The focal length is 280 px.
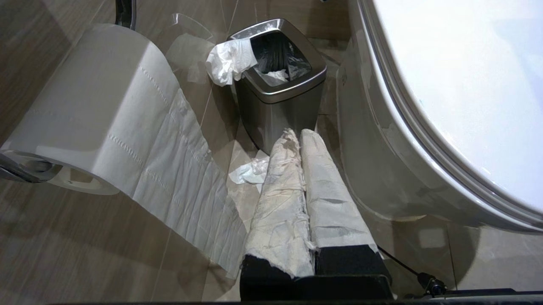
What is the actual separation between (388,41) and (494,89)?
0.505 ft

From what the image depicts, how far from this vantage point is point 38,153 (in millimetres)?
134

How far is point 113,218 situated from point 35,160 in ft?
0.62

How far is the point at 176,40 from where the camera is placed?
418 millimetres

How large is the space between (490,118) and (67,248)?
484mm

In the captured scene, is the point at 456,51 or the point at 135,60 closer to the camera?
the point at 135,60

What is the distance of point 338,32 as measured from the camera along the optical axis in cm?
103.6

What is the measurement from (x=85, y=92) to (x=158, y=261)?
344 millimetres

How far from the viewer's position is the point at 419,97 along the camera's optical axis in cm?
35.6

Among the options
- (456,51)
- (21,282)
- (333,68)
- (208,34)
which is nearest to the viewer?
(21,282)

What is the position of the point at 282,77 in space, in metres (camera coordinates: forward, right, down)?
(0.777, 0.026, -0.222)

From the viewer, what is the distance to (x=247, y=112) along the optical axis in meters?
0.71

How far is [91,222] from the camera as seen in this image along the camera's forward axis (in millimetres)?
274

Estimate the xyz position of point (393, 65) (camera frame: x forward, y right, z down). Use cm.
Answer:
(39.6, 17.4, -13.2)

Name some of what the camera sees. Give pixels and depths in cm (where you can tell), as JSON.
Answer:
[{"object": "toilet paper roll", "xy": [98, 110], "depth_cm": 15.4}, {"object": "steel waste bin", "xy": [278, 80]}, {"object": "toilet bowl", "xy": [382, 169], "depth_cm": 53.5}]

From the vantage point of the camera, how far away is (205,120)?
0.58 m

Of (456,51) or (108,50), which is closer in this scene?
(108,50)

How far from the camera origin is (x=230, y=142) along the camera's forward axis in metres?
0.81
